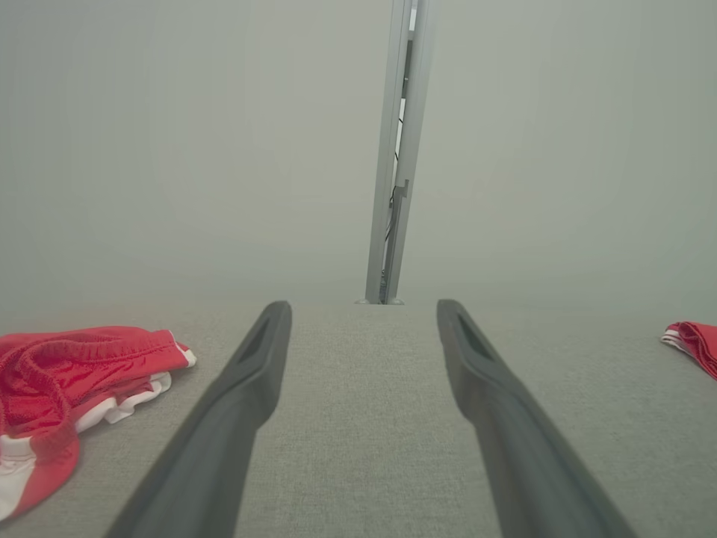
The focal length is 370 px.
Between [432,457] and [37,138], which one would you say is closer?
[432,457]

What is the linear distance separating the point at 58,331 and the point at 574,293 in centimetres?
93.0

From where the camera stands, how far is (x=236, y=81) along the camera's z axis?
63.8 centimetres

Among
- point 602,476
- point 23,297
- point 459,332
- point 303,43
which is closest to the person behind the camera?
point 459,332

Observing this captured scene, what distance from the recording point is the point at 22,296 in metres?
0.743

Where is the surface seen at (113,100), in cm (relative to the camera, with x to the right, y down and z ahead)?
(-41.5, -28.6, 63.3)

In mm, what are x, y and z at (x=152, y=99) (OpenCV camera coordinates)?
(-349, -288, 637)

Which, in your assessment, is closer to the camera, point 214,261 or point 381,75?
point 381,75

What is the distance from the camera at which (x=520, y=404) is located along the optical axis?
68 millimetres

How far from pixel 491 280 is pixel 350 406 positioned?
23.74 inches

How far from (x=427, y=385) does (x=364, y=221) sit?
0.460 meters

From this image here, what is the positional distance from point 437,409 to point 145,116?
672mm

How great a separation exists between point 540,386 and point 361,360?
0.567ft

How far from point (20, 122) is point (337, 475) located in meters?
0.793

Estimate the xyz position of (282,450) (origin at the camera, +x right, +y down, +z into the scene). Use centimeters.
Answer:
(-5.3, 12.8, 25.3)

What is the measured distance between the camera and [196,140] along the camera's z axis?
66.5 centimetres

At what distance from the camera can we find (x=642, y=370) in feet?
1.226

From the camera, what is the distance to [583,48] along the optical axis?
64.9 centimetres

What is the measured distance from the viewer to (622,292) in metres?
0.830

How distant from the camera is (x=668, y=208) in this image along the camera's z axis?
0.760m

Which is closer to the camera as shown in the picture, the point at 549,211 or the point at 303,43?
the point at 303,43

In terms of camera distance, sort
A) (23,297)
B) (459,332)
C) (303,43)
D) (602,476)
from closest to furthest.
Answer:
(459,332) < (602,476) < (303,43) < (23,297)

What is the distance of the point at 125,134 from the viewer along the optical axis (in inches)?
25.71
